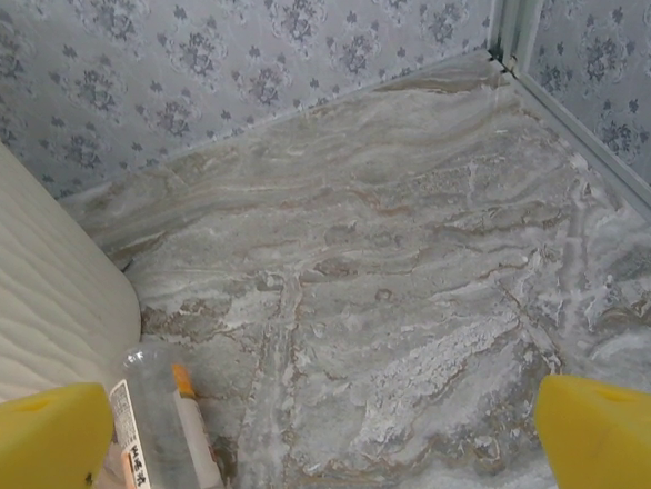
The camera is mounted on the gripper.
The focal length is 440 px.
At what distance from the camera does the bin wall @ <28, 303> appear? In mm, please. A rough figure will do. 263mm
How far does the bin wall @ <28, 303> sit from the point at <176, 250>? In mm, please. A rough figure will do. 184mm
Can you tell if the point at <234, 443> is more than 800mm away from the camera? No
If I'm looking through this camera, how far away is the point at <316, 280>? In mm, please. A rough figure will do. 394mm
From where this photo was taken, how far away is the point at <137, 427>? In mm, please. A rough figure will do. 288mm
